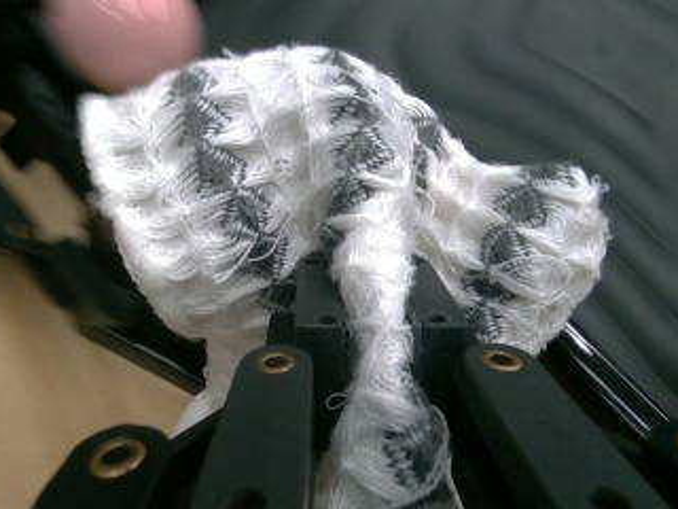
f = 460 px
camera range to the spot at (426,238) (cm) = 10.6
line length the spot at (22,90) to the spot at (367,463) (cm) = 17.7
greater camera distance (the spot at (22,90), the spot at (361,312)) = spot at (22,90)
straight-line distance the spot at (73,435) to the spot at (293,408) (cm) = 14.3
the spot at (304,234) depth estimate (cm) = 9.7
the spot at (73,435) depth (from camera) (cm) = 16.2
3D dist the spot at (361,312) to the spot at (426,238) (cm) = 3.2
